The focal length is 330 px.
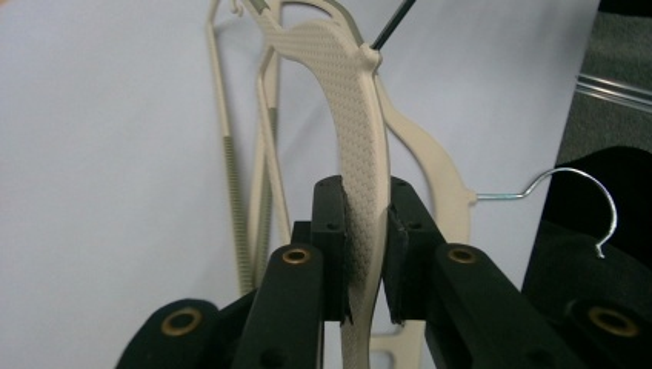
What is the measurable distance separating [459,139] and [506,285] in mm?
164

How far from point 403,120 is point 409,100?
1.9 cm

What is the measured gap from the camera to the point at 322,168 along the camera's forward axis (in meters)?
0.21

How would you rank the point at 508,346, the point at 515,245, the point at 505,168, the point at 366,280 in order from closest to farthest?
the point at 508,346 < the point at 366,280 < the point at 515,245 < the point at 505,168

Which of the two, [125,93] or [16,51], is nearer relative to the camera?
[125,93]

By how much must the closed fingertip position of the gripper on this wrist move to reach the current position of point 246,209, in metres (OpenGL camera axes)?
(-0.057, -0.007, -0.084)

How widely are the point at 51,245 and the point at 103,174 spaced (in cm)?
5.1

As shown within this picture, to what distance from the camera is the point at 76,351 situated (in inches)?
6.61

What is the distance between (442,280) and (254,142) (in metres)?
0.18

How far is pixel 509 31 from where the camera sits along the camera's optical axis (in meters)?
0.25

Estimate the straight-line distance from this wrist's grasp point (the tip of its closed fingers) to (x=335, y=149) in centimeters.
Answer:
10.1

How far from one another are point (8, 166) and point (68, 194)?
5.7 centimetres

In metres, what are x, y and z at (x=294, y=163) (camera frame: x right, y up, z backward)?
(-0.020, 0.013, -0.211)

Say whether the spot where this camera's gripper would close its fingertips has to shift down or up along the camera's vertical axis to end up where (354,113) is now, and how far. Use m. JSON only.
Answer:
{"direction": "up", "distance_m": 0.027}

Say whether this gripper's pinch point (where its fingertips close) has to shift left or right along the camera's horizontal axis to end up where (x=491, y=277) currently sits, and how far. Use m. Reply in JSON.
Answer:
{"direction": "right", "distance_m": 0.022}

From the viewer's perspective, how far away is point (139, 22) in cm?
29.5

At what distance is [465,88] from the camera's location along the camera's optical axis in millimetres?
229

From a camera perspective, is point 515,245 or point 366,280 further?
point 515,245

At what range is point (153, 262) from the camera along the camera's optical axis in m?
0.19

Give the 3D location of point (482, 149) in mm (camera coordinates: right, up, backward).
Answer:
(96, 21, -205)

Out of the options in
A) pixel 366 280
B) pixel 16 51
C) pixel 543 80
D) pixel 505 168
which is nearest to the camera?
pixel 366 280

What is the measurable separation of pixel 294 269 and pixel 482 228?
14.6 centimetres

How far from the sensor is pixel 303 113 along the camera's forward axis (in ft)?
0.76

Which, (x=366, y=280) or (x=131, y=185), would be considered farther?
(x=131, y=185)

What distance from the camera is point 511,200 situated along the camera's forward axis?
0.19 m

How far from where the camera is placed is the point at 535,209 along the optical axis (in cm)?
18.5

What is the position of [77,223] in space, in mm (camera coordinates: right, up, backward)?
(-152, -24, -203)
